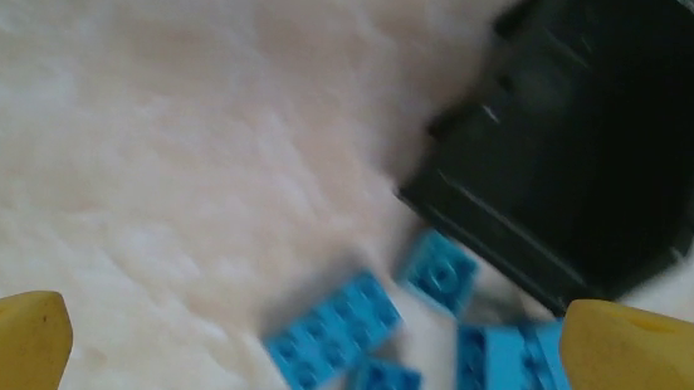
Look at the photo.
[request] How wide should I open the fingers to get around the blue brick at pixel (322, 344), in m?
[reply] My estimate is 0.034m.
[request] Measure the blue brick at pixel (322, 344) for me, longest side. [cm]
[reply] 6.2cm, roughly.
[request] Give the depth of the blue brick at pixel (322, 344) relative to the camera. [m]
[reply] Roughly 0.234m from the viewpoint.
